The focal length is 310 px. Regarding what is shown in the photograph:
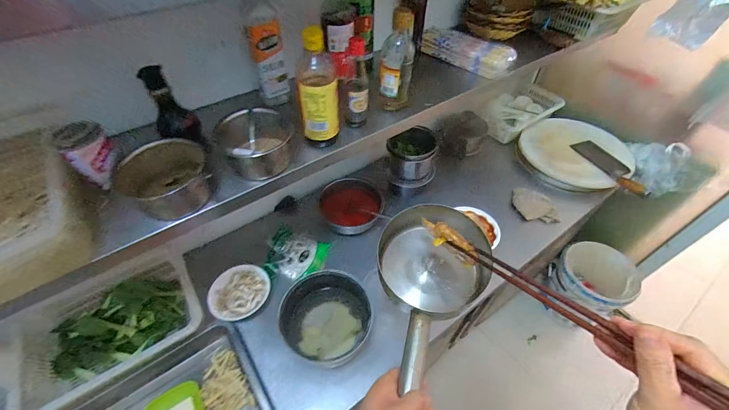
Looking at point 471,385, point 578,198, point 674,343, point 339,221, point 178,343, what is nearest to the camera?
point 674,343

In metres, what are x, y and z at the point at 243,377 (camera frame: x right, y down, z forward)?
(-0.263, 0.375, 0.686)

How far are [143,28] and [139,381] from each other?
69.9cm

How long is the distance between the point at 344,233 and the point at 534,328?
0.996 metres

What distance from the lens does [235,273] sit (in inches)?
31.64

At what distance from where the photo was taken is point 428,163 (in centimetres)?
98.7

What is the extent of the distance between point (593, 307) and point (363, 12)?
139.2 centimetres

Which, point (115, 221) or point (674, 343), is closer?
point (674, 343)

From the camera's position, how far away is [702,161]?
1.040 m

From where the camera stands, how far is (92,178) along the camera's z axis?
1.636ft

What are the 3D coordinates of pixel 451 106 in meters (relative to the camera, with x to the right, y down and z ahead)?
(0.314, -0.356, 1.133)

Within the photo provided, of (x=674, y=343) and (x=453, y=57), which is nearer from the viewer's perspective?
(x=674, y=343)

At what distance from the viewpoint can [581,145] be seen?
113.0 cm

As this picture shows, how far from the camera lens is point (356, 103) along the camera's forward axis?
0.615 m

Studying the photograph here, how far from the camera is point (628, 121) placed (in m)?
1.269

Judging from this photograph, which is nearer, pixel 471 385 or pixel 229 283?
pixel 229 283

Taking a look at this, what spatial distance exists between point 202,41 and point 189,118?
0.154 m

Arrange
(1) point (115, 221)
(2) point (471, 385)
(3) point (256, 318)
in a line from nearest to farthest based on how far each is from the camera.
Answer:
(1) point (115, 221) < (3) point (256, 318) < (2) point (471, 385)

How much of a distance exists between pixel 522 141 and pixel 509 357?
2.865 feet

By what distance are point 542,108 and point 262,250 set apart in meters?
1.218

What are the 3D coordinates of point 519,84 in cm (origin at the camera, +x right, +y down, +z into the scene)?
(66.4, -51.2, 134.4)

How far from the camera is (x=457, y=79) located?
1074 millimetres

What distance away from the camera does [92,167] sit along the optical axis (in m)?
0.495
